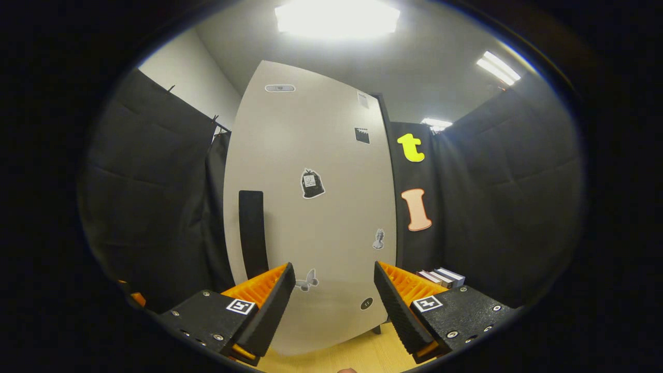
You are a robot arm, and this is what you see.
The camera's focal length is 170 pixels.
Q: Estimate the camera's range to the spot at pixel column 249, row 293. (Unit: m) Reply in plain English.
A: Measured from the camera, the spot at pixel column 249, row 293 is 0.082 m away.
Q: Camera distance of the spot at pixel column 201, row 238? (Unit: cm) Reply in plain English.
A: The distance from the camera to the spot at pixel column 201, row 238 is 72.5 cm.
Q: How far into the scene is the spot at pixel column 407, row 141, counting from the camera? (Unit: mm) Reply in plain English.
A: From the lens, the spot at pixel column 407, row 141 is about 1021 mm away.
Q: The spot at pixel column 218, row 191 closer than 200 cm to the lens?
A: yes
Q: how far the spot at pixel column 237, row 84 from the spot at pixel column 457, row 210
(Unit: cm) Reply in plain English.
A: Straight-line distance, the spot at pixel column 237, row 84 to the spot at pixel column 457, row 210: 275.2 cm.
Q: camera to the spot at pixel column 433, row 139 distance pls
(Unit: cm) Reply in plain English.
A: The spot at pixel column 433, row 139 sits 102.7 cm from the camera.
